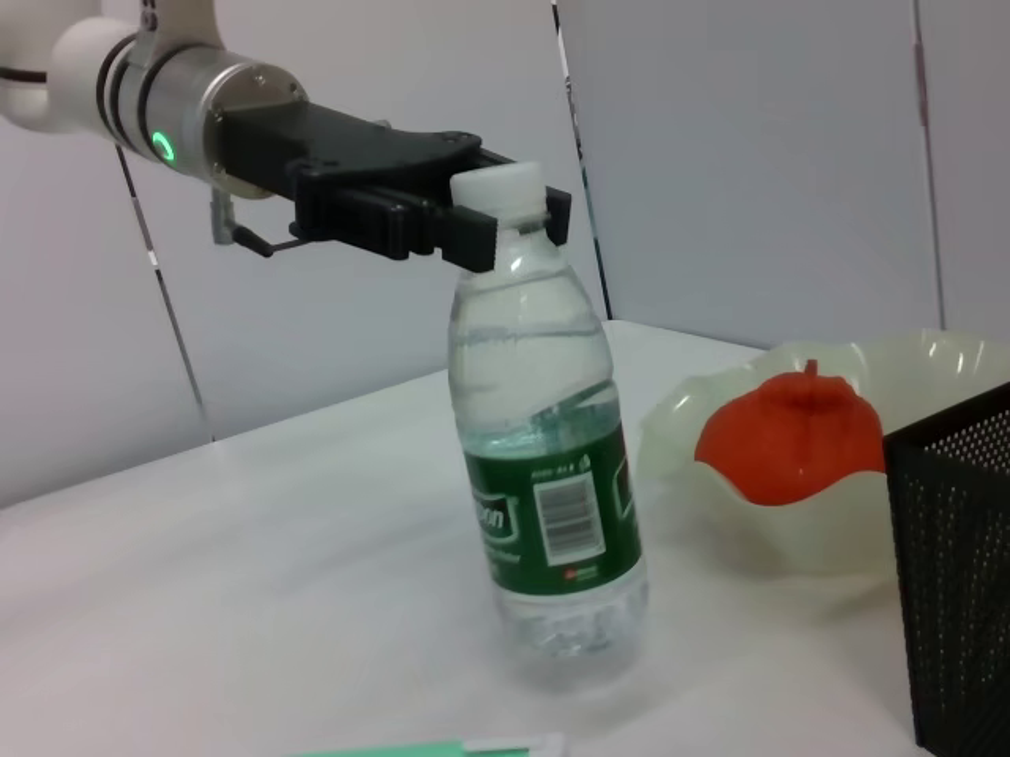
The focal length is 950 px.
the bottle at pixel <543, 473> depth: 34.1 cm
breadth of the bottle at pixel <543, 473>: 6.0 cm
